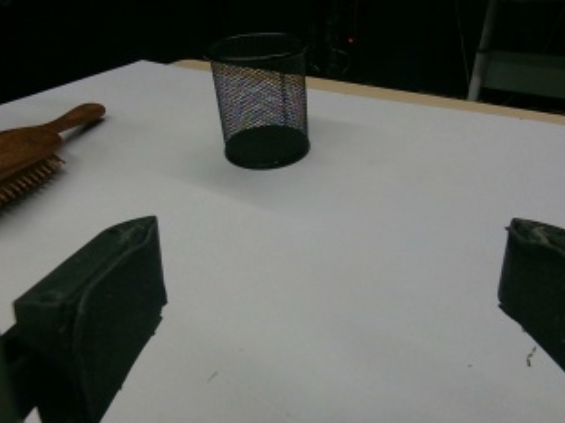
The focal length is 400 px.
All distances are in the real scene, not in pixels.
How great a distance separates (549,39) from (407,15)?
612mm

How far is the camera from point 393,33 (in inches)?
74.05

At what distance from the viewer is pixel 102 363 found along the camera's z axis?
67 mm

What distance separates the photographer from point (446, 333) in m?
0.204

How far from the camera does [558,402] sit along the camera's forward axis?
170 millimetres

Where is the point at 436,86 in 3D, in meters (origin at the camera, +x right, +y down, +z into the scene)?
(0.721, -0.585, 1.811)

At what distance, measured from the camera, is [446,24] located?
166.5 centimetres

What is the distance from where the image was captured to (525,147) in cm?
35.3

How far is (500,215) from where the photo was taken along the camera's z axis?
278 mm

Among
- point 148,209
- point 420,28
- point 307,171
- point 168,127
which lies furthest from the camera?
point 420,28

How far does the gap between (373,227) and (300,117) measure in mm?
126

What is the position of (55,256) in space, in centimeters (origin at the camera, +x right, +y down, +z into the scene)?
(-15.8, 3.2, 28.0)

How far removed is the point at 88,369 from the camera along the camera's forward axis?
0.063 meters

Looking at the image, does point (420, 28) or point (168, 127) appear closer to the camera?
point (168, 127)

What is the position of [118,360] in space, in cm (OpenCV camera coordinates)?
(-2.9, 2.7, 7.2)

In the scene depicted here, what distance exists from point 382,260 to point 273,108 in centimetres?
15.5

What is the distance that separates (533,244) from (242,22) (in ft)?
5.769

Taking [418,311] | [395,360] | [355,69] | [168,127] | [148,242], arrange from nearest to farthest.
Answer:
[148,242]
[395,360]
[418,311]
[168,127]
[355,69]

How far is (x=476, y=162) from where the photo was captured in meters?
0.339

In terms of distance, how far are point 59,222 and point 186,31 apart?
1.471 m

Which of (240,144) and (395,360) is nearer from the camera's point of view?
(395,360)

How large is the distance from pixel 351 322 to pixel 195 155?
24.4 centimetres
